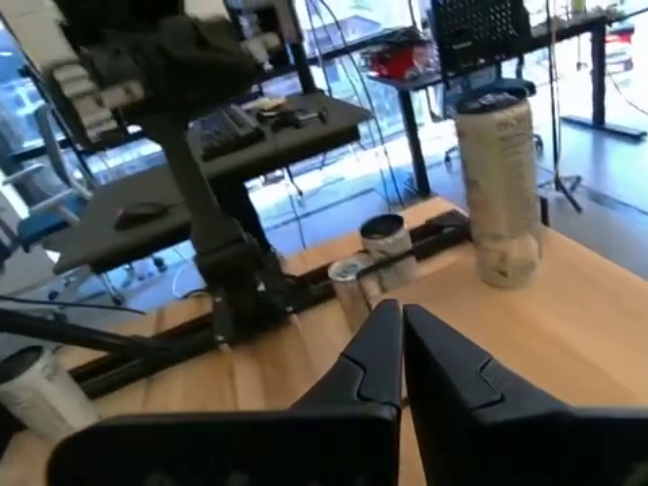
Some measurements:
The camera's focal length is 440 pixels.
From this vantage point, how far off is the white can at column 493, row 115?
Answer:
Around 0.311 m.
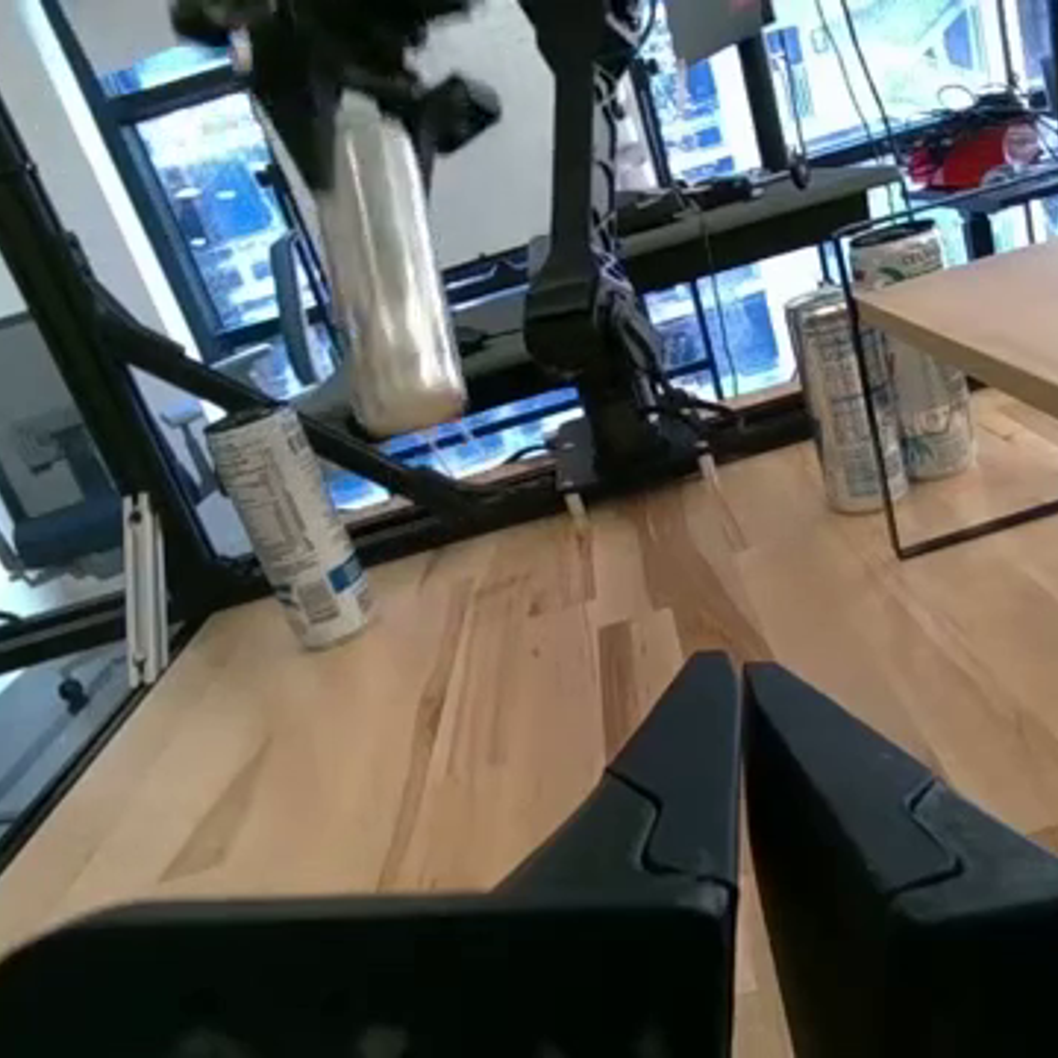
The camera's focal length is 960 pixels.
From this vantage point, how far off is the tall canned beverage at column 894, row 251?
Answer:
Around 0.562 m.
